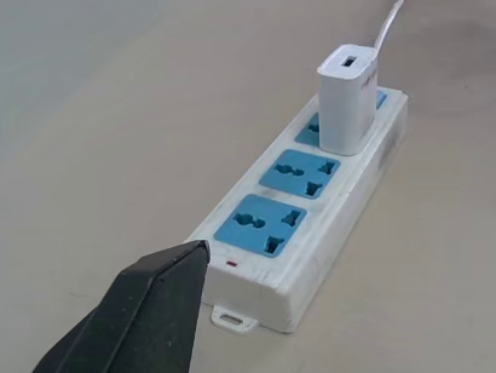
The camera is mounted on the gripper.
Can u tell how long the white charger at (x=347, y=72) is
No need to be exact. Answer: 6 centimeters
